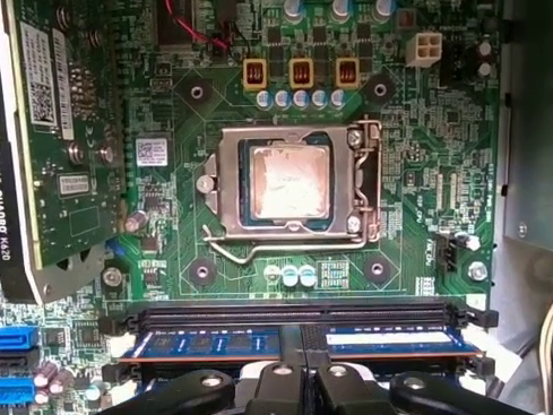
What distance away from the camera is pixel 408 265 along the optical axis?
0.193m

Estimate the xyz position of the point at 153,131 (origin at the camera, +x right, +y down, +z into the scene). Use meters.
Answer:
(-0.051, -0.031, 0.185)

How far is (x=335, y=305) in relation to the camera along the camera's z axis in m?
0.189

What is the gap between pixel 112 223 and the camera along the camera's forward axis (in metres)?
0.167

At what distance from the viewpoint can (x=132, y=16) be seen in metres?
0.180

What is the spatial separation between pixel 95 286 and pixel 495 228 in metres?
0.178

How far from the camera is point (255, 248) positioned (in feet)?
0.617

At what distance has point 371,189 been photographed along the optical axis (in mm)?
188

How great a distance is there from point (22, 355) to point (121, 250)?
0.062m

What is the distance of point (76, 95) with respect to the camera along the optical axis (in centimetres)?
14.0

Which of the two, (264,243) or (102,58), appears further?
(264,243)

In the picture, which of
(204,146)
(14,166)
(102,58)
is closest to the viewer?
(14,166)

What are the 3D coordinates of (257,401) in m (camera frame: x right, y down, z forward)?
(-0.004, 0.043, 0.098)

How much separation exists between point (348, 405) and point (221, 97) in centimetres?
12.9

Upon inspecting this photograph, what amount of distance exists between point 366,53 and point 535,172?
0.082 metres

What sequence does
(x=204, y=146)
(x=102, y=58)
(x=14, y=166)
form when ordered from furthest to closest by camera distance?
(x=204, y=146) → (x=102, y=58) → (x=14, y=166)

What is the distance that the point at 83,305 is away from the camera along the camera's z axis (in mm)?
191

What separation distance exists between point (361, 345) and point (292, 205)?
0.062 meters

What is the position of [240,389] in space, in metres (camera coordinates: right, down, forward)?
(-0.010, 0.050, 0.120)

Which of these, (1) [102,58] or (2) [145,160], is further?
(2) [145,160]

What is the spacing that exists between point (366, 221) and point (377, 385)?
0.272 feet

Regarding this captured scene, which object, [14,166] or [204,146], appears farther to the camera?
[204,146]

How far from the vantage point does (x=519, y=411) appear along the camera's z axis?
9.6 cm
